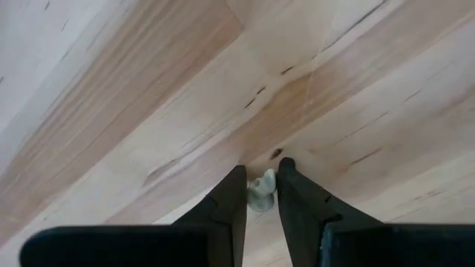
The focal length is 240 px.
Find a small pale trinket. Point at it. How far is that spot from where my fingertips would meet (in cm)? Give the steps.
Where the fingertips would meet: at (265, 174), depth: about 10.9 cm
Small pale trinket: at (260, 190), depth: about 10.2 cm
Forward = object depth - fingertip depth = 10.2 - 10.9 = -0.7 cm
Right of the fingertips: about -0.3 cm
Down from the fingertips: about 0.6 cm
Total distance = sqrt(forward^2 + right^2 + down^2) = sqrt((-0.7)^2 + (-0.3)^2 + 0.6^2) = 1.0 cm
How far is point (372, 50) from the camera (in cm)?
8.0
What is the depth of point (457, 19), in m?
0.074
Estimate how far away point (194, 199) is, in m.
0.117
